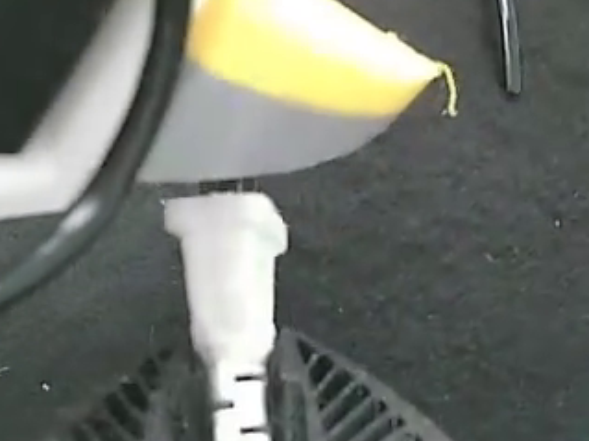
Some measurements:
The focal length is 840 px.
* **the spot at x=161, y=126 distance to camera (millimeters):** 90
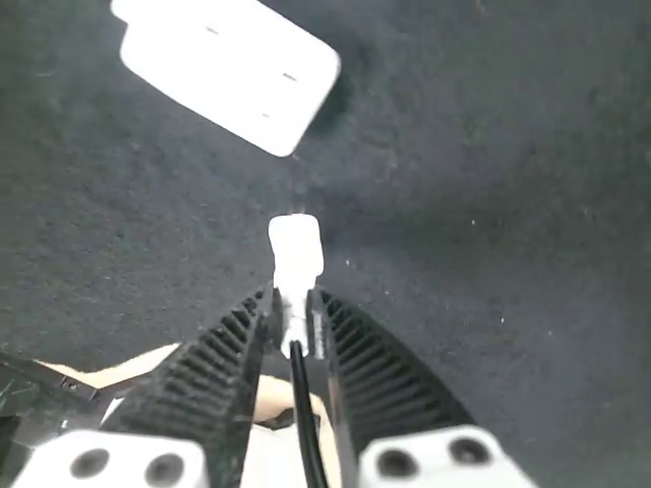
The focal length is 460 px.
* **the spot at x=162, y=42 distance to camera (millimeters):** 120
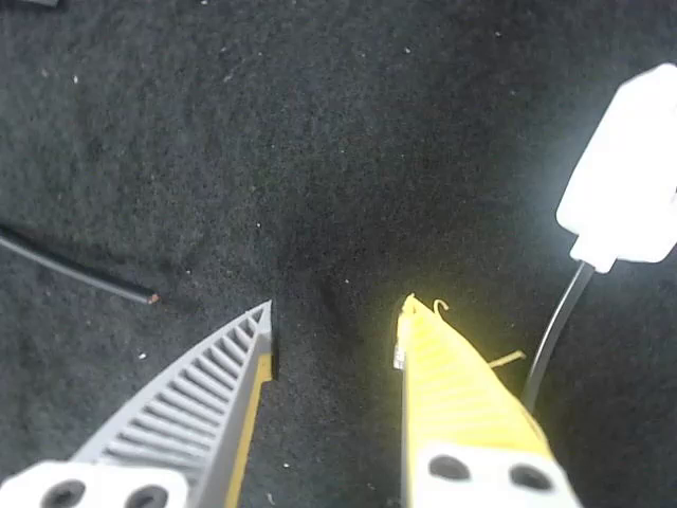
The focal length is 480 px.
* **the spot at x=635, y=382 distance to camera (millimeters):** 150
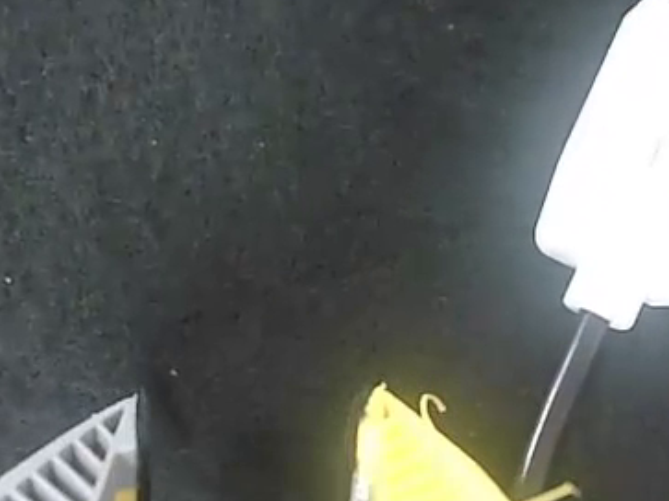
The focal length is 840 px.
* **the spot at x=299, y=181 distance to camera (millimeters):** 147
